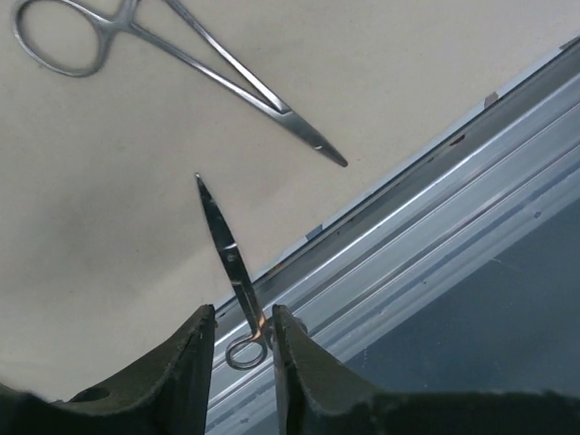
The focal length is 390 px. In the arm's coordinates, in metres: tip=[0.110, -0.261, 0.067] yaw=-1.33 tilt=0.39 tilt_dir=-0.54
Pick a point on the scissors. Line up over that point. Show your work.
Scissors: at (109, 25)
Spot straight below the gripper: (217, 236)
Error right in the image ≈ -0.033 m
Error up in the image ≈ 0.092 m
Image right, in the arm's axes = (cos(yaw), sin(yaw)) = (cos(-1.33), sin(-1.33)) = (0.238, -0.971)
Image up, in the arm's axes = (-sin(yaw), cos(yaw)) = (0.971, 0.238)
Move = error right × image right + error up × image up = -0.033 × (0.238, -0.971) + 0.092 × (0.971, 0.238) = (0.081, 0.054) m
Target = tip + move = (0.110, -0.261) + (0.081, 0.054) = (0.191, -0.207) m
Distance to move = √(0.081² + 0.054²) = 0.097 m
Lined up before moving (within 0.02 m)? 0.097 ≥ 0.02, so no
